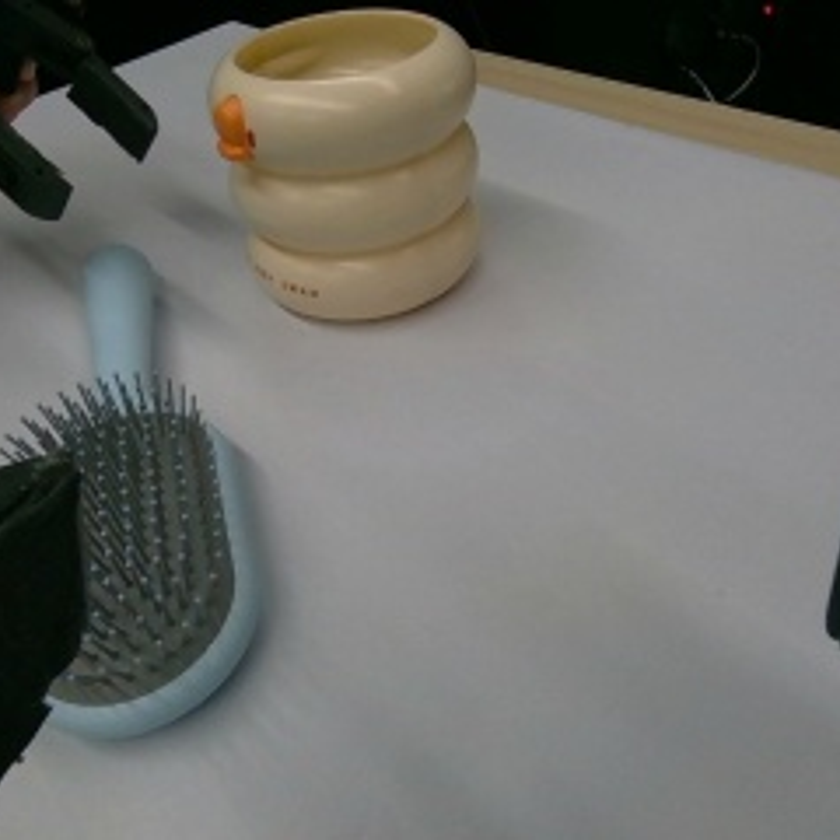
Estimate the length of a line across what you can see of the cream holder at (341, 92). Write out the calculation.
Real size ≈ 9.4 cm
Edge pixels: (232, 169), (477, 159)
Apparent size = √((477 − 232)² + (169 − 159)²) = 245 px
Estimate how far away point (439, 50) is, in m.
0.269
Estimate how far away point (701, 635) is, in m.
0.200
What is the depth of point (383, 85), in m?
0.258
